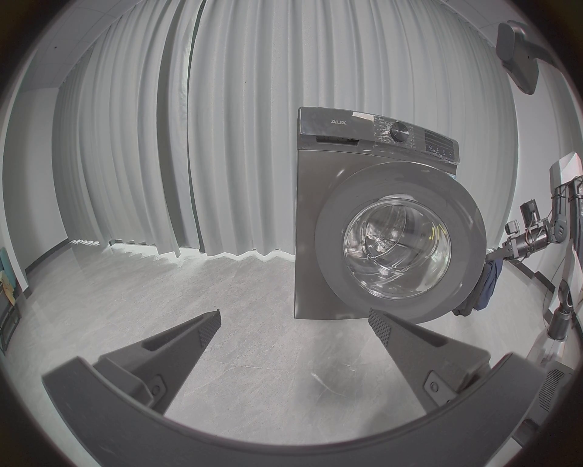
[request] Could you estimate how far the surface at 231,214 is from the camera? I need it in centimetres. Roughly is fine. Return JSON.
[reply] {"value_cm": 106}
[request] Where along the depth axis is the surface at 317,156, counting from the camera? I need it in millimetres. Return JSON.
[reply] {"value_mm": 416}
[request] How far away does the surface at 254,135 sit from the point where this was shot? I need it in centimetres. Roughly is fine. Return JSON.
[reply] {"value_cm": 86}
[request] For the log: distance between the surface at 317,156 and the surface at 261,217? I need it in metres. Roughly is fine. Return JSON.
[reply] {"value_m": 0.73}
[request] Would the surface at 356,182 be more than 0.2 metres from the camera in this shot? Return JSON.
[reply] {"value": true}
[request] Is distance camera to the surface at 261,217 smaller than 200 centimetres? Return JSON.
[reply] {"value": true}
